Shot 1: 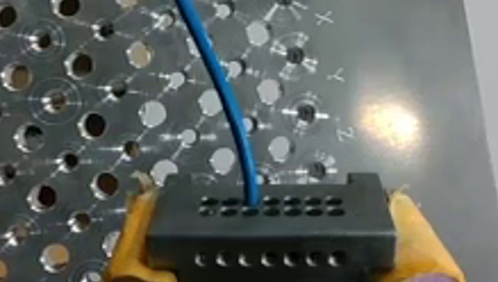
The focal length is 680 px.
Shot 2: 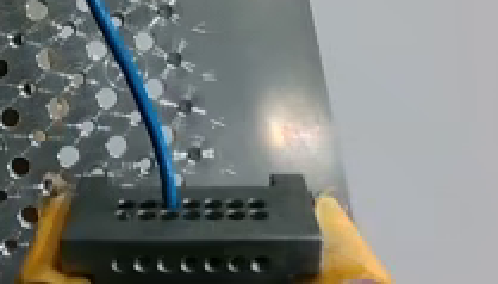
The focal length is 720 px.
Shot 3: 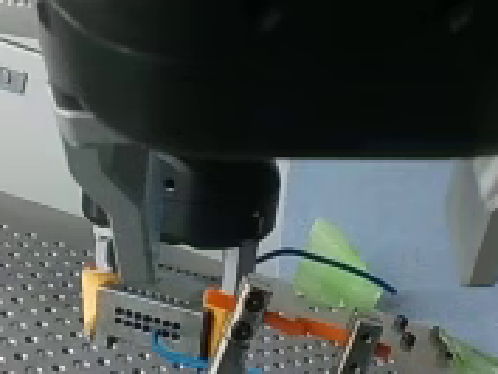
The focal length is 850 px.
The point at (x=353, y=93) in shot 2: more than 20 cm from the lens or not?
Yes.

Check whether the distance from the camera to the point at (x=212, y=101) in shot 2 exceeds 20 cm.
Yes.

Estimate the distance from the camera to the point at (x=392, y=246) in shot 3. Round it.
Around 82 cm.

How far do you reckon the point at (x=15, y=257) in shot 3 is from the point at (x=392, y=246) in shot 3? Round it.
Around 40 cm.

